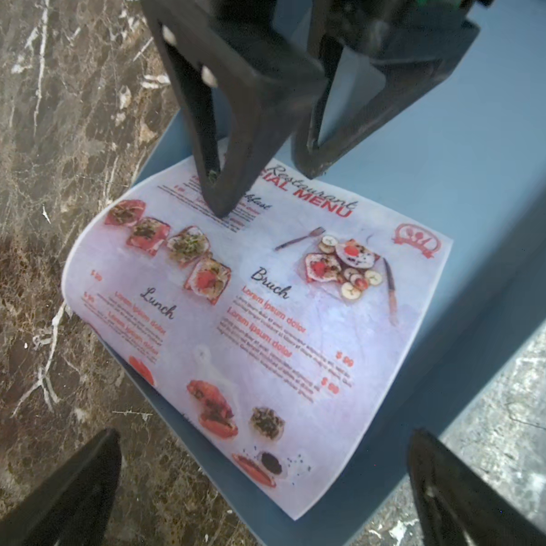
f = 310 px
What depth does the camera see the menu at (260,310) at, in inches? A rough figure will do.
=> Around 5in
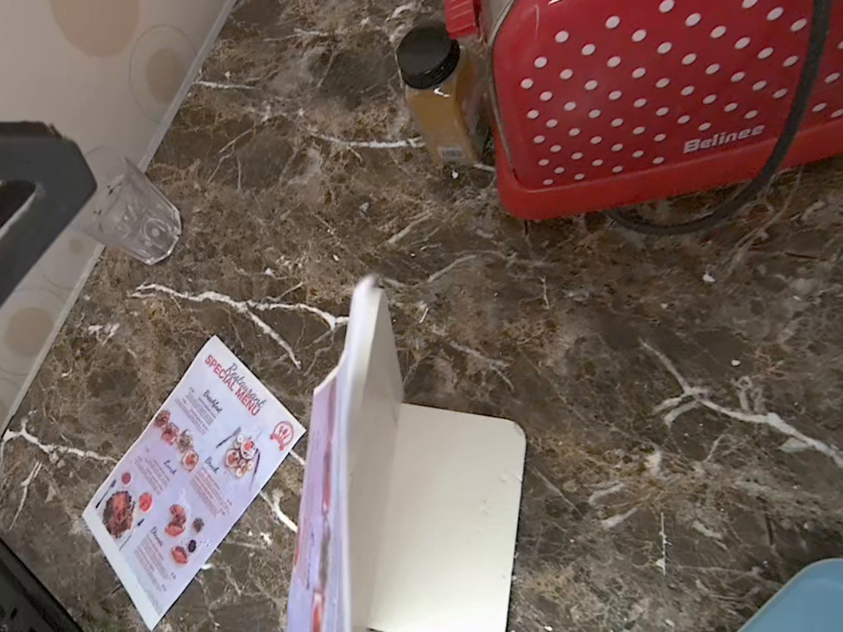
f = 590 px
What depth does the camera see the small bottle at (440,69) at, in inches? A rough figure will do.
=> Around 16in
